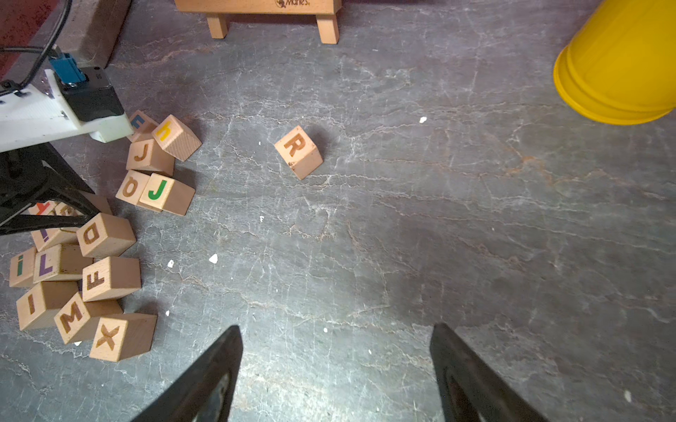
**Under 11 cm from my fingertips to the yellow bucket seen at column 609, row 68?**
no

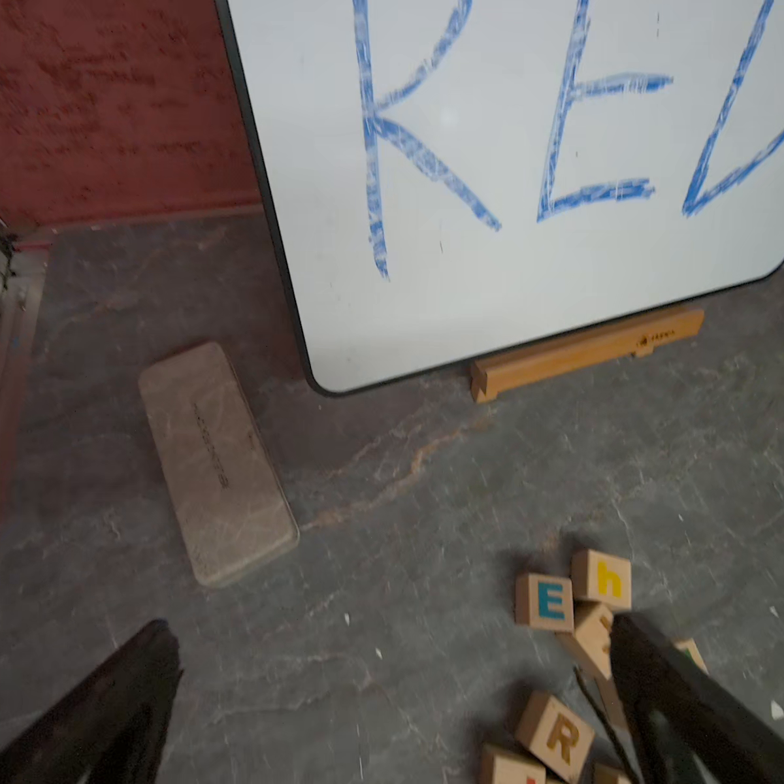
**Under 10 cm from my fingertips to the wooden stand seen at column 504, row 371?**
no

